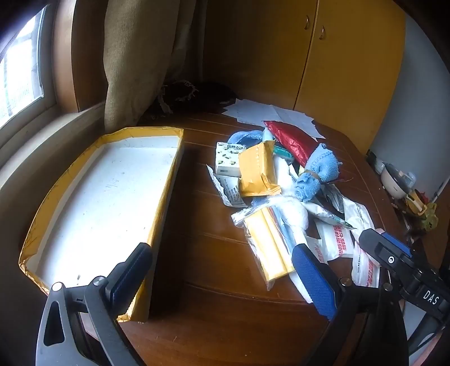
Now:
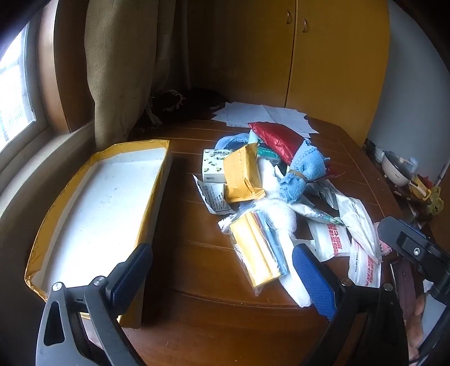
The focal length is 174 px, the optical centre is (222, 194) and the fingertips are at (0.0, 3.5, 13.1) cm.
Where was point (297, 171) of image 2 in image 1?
[313, 172]
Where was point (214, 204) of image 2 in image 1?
[229, 196]
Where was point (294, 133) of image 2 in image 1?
[307, 135]
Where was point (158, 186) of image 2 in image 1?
[173, 174]
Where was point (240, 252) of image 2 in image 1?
[254, 245]
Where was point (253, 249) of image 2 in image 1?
[268, 243]
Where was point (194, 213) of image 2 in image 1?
[206, 204]
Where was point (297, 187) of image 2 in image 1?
[312, 186]
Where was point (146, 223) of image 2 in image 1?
[160, 209]
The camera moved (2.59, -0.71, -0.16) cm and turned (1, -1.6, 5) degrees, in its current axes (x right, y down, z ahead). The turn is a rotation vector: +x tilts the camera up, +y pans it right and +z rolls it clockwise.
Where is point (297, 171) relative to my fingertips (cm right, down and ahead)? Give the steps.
Match in image 1: (313, 172)
Lens distortion: too large to triangulate
Depth ≈ 18.8 cm
Right of the camera ≈ 8.8 cm
Down from the camera ≈ -2.7 cm
From the fingertips = (right, down, depth) − fingertips = (8.8, -2.7, 18.8) − (0.0, 3.5, 13.1) = (8.8, -6.2, 5.7) cm
Between the fingers? no
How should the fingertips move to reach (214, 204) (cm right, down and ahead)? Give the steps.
Match in image 1: (229, 196)
Lens distortion: small
Corrected for the turn = (229, 196) rotated by (-1, 1.6, -5) degrees = (234, 198)
Disparity in x = 234 − 214 = 20 px
Pixels from centre = 234 − 222 = 12 px
Depth = (focal length × move right − pixels from centre × move ahead) / disparity = (174 × 2.59 − 12 × (-0.16)) / 20 = (450.66 − (-1.92)) / 20 = 452.58 / 20 = 22.6 cm
Right of the camera = (x − centre x) × depth / focal length = (214 − 222) × 22.6 / 174 = -1.0 cm
Down from the camera = (y − centre y) × depth / focal length = (204 − 194) × 22.6 / 174 = 1.3 cm
From the fingertips = (right, down, depth) − fingertips = (-1.0, 1.3, 22.6) − (0.0, 3.5, 13.1) = (-1.0, -2.2, 9.5) cm
Between the fingers? no
